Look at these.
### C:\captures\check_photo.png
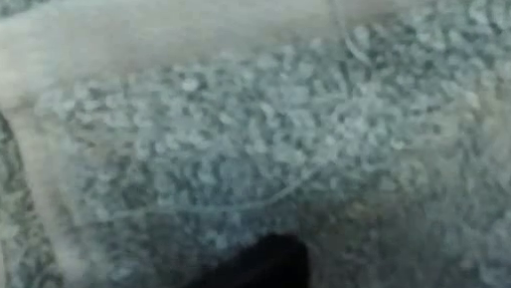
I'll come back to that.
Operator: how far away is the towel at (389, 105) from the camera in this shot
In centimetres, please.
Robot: 13.8
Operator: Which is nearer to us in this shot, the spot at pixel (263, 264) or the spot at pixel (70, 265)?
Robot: spot at pixel (263, 264)
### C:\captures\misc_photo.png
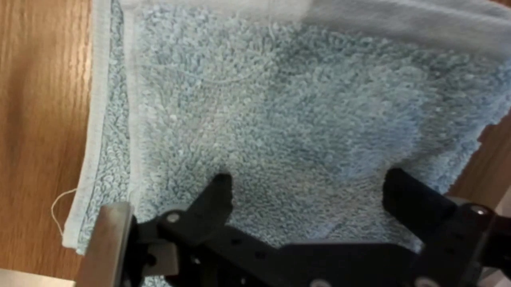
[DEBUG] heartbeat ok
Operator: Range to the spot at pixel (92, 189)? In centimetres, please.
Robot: 15.0
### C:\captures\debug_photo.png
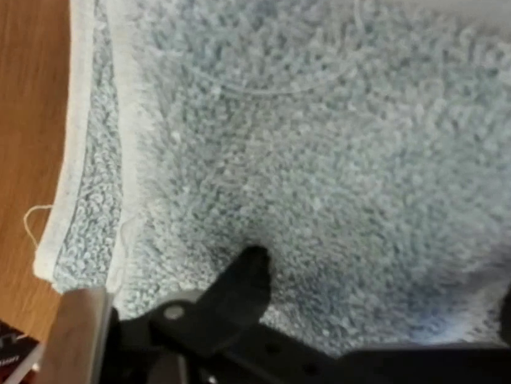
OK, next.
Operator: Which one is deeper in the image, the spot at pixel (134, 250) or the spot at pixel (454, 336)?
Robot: spot at pixel (134, 250)
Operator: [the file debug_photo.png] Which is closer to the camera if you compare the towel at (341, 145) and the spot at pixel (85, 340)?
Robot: spot at pixel (85, 340)
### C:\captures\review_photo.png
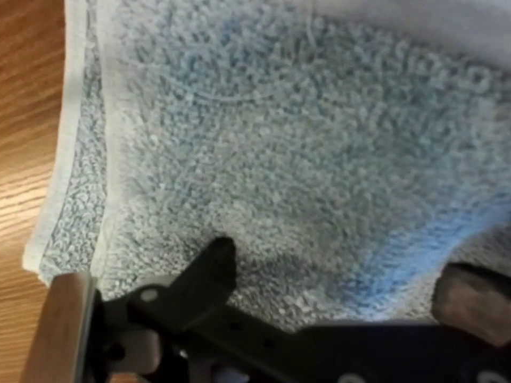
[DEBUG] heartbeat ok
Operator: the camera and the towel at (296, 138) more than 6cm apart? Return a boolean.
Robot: true
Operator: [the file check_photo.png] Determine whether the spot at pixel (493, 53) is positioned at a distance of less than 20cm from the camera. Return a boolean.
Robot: true
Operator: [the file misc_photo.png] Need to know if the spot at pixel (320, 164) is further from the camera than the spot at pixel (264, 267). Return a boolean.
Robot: true
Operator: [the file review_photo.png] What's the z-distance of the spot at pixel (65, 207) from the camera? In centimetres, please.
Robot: 15.7
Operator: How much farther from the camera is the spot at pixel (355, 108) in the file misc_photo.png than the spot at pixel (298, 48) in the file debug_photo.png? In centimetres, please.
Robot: 2.1
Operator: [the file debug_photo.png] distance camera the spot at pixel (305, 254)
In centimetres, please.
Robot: 13.8
